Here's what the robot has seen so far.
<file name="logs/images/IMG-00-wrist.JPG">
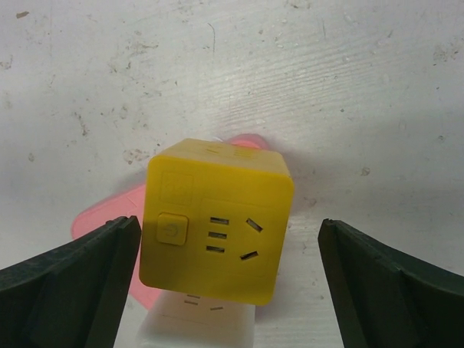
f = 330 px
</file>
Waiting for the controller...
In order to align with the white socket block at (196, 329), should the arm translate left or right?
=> left
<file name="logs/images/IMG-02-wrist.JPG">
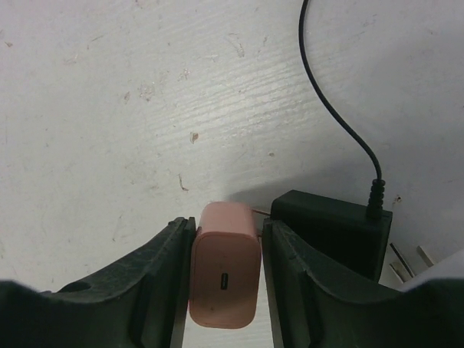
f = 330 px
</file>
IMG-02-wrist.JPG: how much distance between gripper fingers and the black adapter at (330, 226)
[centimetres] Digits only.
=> 4.4
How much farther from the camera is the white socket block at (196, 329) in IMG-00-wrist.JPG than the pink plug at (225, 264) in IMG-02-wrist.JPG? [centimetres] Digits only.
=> 3.2
